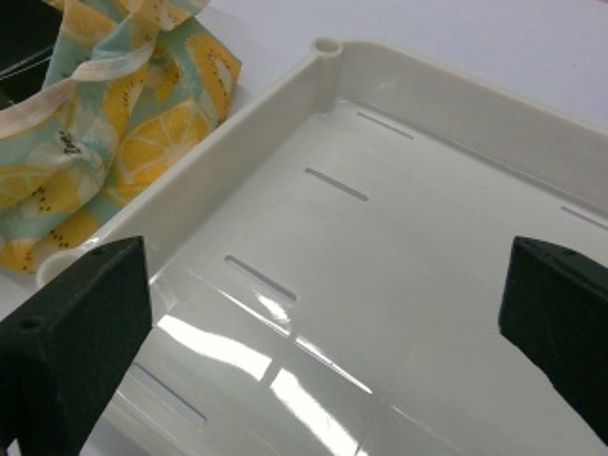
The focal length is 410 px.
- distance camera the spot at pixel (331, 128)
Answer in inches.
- 8.7 in
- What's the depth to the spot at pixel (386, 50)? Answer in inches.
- 8.2 in
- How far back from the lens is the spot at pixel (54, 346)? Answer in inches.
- 2.3 in
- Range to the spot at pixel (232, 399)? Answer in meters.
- 0.142 m
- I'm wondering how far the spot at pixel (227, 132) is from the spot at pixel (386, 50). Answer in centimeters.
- 9.6 cm
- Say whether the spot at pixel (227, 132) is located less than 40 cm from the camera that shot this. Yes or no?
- Yes
